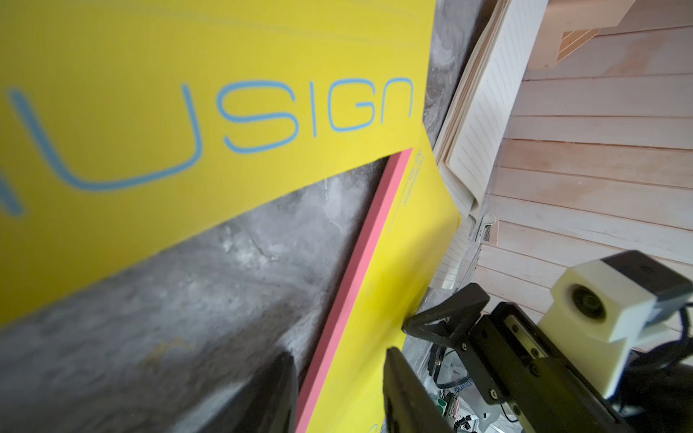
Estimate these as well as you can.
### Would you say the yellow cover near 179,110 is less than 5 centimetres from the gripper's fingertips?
No

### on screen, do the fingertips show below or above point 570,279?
Below

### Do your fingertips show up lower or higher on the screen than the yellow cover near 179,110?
Lower

